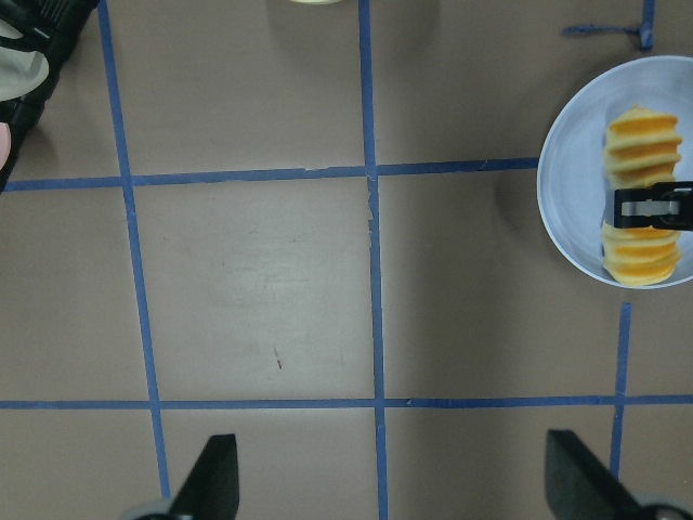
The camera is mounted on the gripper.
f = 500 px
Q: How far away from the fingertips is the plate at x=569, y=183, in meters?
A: 0.374 meters in a straight line.
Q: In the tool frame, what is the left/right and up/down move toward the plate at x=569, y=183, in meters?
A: The alignment correction needed for the plate at x=569, y=183 in gripper coordinates is 0.185 meters to the right and 0.094 meters up.
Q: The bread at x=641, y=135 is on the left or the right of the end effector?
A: For the bread at x=641, y=135, it's right.
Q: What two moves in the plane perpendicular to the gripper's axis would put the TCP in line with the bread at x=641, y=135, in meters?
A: It's 0.225 meters to the right and 0.132 meters up.
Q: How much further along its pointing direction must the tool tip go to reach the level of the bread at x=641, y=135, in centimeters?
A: Roughly 26.9 centimeters.
